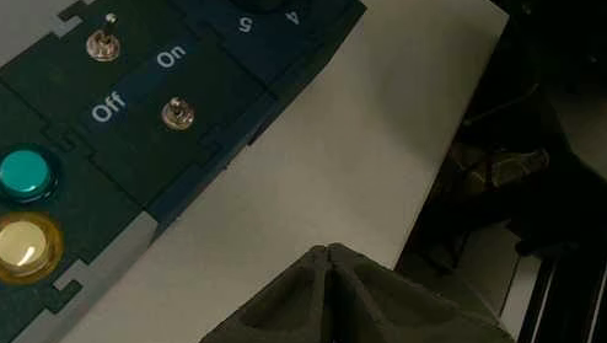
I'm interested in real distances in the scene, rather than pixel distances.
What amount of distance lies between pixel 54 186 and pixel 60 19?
0.093 metres

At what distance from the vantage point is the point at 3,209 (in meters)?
0.240

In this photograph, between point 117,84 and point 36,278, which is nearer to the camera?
point 36,278

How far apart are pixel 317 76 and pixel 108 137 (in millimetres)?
199

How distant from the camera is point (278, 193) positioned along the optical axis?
0.385 m

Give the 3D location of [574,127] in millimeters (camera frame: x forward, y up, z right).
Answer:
(364, 30, 184)

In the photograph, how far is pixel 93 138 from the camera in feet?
0.873

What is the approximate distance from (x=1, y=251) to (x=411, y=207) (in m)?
0.291

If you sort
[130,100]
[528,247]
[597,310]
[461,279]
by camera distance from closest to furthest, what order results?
[130,100] → [597,310] → [528,247] → [461,279]

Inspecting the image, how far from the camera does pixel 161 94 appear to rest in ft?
0.939

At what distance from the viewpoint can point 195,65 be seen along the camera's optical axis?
0.299 meters

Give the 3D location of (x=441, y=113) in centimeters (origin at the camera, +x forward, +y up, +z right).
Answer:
(46.1, 5.0, 11.9)

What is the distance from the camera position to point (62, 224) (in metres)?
0.248

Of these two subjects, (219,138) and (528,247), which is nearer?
(219,138)

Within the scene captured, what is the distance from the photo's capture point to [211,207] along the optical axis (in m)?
0.364

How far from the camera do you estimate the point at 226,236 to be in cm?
36.2

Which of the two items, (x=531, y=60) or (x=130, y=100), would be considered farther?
(x=531, y=60)

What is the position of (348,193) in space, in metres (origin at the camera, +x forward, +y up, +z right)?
(0.406, -0.017, 0.034)

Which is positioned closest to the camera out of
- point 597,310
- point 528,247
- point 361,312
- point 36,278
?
point 361,312

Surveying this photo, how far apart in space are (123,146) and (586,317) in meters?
0.325

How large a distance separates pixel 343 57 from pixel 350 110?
4.7cm

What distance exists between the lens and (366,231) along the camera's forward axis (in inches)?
15.82

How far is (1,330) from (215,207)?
0.162 meters
